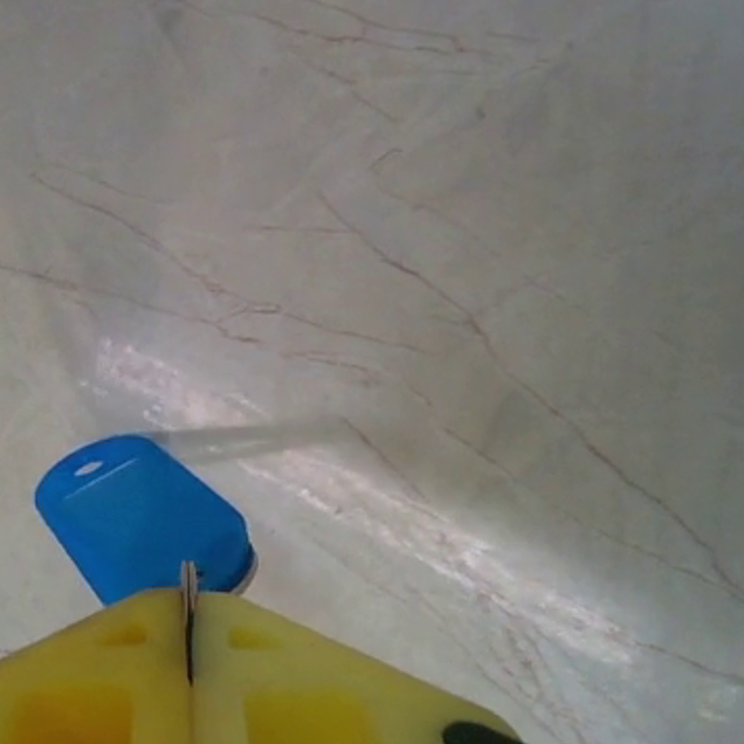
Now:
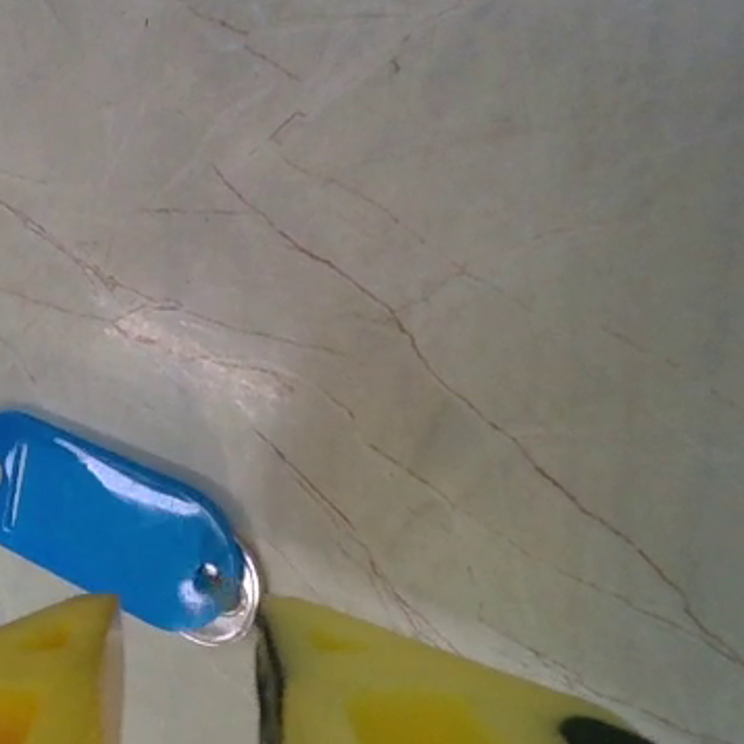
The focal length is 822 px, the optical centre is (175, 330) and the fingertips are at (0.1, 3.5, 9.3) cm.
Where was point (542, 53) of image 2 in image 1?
[602, 106]
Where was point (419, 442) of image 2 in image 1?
[489, 427]
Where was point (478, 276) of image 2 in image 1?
[544, 286]
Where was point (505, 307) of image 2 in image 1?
[566, 312]
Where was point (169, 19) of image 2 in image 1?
[285, 69]
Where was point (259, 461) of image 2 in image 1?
[345, 445]
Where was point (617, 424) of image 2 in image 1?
[658, 409]
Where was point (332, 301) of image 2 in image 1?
[417, 306]
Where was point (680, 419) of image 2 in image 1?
[711, 405]
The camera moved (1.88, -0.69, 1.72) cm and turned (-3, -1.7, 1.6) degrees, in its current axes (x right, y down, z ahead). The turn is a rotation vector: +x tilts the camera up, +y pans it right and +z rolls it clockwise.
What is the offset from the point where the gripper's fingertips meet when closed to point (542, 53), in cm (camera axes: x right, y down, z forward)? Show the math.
Same point in image 1: (602, 106)
Lens distortion: small
Corrected for the turn = (602, 106) rotated by (3, 1.7, -1.6) degrees = (634, 42)
Disparity in x = 634 − 542 = 92 px
Pixels from centre = 634 − 175 = 459 px
Depth = (focal length × move right − pixels from centre × move ahead) / disparity = (822 × 1.88 − 459 × 1.72) / 92 = (1545.36 − 789.48) / 92 = 755.88 / 92 = 8.2 cm
Right of the camera = (x − centre x) × depth / focal length = (542 − 175) × 8.2 / 822 = 3.7 cm
Down from the camera = (y − centre y) × depth / focal length = (53 − 330) × 8.2 / 822 = -2.8 cm
From the fingertips = (right, down, depth) − fingertips = (3.7, -2.8, 8.2) − (0.1, 3.5, 9.3) = (3.6, -6.3, -1.1) cm
If I closed now, would that point be between the fingertips? no
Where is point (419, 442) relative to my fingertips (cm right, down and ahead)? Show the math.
Same point in image 1: (489, 427)
Lens distortion: small
Corrected for the turn = (489, 427) rotated by (3, 1.7, -1.6) degrees = (518, 375)
Disparity in x = 518 − 419 = 99 px
Pixels from centre = 518 − 175 = 343 px
Depth = (focal length × move right − pixels from centre × move ahead) / disparity = (822 × 1.88 − 343 × 1.72) / 99 = (1545.36 − 589.96) / 99 = 955.4 / 99 = 9.7 cm
Right of the camera = (x − centre x) × depth / focal length = (419 − 175) × 9.7 / 822 = 2.9 cm
Down from the camera = (y − centre y) × depth / focal length = (442 − 330) × 9.7 / 822 = 1.3 cm
From the fingertips = (right, down, depth) − fingertips = (2.9, 1.3, 9.7) − (0.1, 3.5, 9.3) = (2.8, -2.2, 0.4) cm
If I closed now, would that point be between the fingertips? maybe
